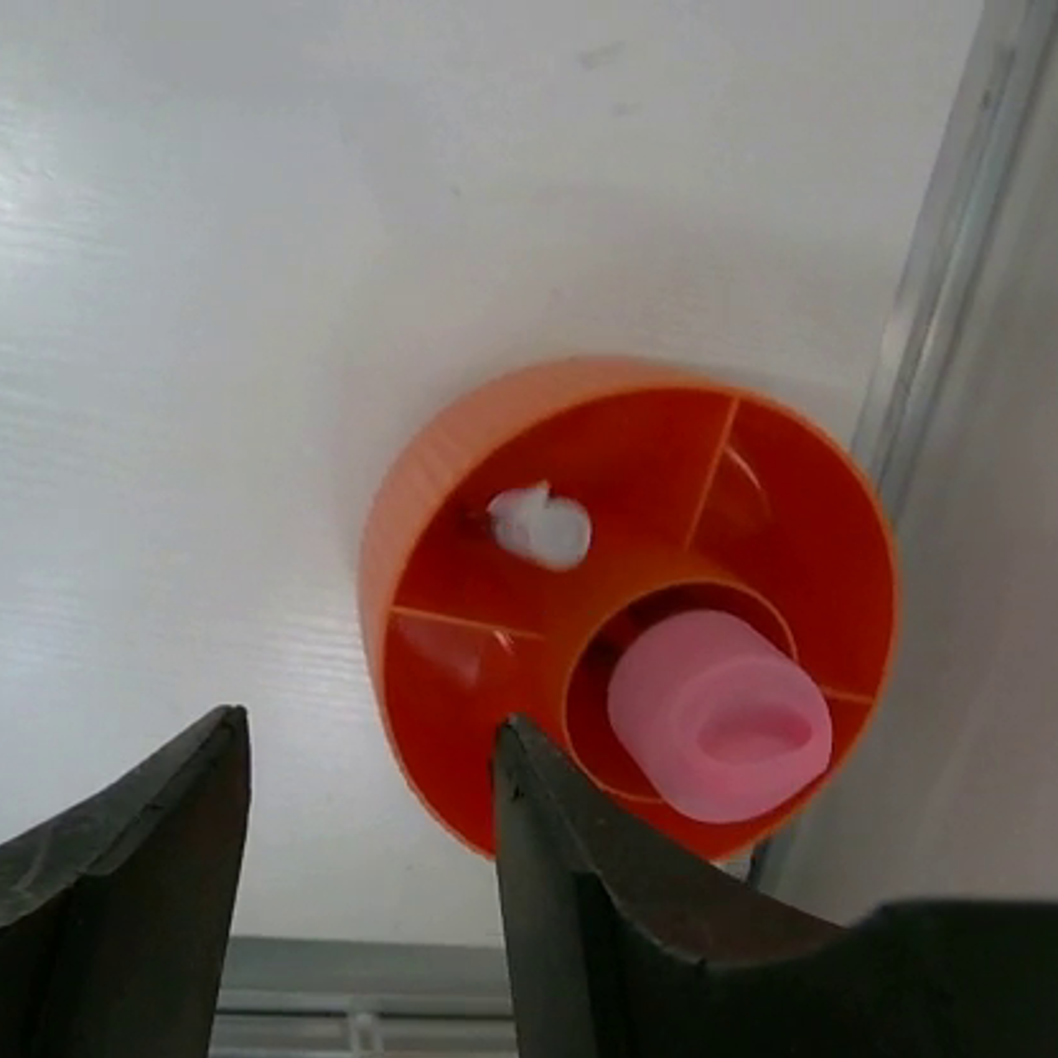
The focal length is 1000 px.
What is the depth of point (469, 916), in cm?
41.1
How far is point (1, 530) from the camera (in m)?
0.331
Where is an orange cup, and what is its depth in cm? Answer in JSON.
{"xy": [448, 550], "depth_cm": 30.4}
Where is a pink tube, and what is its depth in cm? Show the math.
Location: (715, 713)
Edges: (651, 629), (784, 799)
Apparent size = sqrt((784 - 651)^2 + (799 - 629)^2) = 216 px
Real size ≈ 4.8 cm
Distance = focal length * real size / apparent size = 1000 * 4.8 / 216 = 22.2 cm
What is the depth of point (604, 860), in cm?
8.8
